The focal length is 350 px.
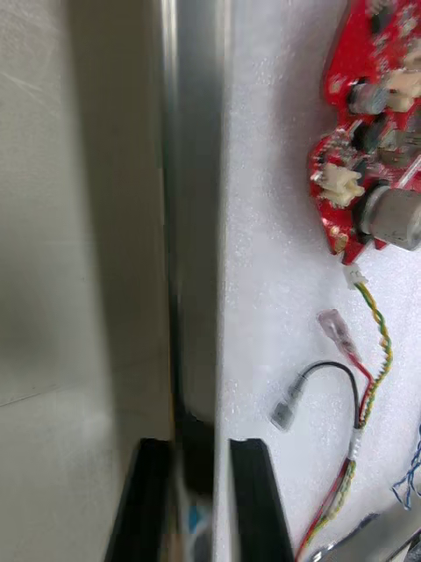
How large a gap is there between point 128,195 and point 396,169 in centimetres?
8.5

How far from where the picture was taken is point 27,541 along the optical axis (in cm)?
11.1

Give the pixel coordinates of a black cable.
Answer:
[353, 380]

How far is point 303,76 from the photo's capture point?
9.7 centimetres

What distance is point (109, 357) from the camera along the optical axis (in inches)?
3.95

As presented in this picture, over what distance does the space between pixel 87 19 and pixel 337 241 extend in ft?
0.294

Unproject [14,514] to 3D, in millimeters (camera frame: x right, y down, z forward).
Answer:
(-57, 71, 104)

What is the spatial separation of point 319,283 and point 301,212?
0.034 meters

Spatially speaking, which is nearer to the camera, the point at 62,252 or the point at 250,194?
the point at 62,252

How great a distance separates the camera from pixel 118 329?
99 mm

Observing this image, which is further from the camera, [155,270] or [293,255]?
[293,255]

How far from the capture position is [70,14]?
0.066m

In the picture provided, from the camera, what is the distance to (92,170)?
0.259ft

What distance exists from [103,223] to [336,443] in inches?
7.29

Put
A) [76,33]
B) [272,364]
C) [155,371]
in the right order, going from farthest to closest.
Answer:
[272,364], [155,371], [76,33]

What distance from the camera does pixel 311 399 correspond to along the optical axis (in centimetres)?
16.6

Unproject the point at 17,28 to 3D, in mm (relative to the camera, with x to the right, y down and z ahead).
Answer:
(-34, -46, 63)

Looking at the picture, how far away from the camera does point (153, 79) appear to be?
79 millimetres
